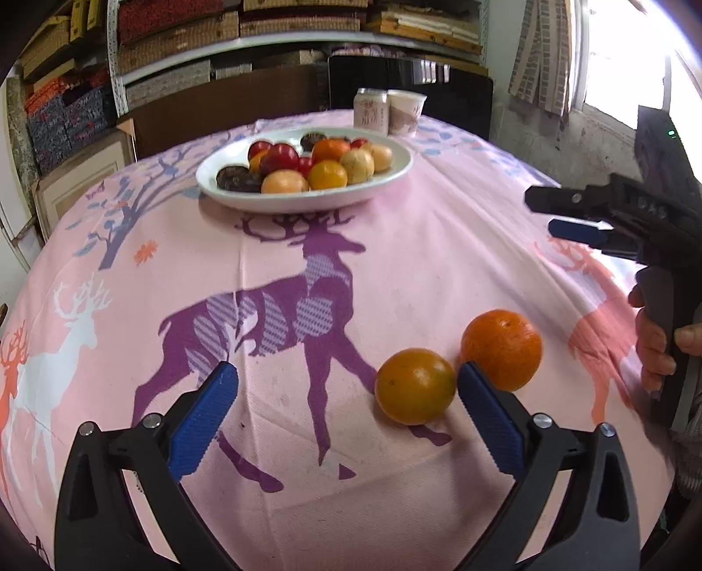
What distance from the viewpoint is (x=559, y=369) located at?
0.134m

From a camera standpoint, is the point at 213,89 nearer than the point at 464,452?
No

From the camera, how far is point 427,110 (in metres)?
1.097

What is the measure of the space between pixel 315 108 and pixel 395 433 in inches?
49.87

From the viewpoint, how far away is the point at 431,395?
0.107 m

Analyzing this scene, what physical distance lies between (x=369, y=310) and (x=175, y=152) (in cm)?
53.8

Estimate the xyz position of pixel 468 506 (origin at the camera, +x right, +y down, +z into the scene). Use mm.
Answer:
(58, 104, 88)

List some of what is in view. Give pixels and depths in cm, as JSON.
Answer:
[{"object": "desk", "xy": [351, 272], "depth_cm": 19.6}]

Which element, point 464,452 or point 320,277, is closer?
point 464,452

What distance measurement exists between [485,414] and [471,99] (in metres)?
1.625

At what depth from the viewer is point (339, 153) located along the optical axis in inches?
10.87

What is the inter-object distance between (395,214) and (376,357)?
0.155m

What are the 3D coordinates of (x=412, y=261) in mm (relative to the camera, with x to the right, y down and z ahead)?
(51, -22, 205)

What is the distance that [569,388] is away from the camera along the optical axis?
123 mm

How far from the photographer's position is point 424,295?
18.2 cm

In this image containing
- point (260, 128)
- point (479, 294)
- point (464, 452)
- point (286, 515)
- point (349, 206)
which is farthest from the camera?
point (260, 128)

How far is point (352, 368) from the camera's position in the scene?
14.6cm

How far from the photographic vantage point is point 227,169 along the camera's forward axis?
0.871ft
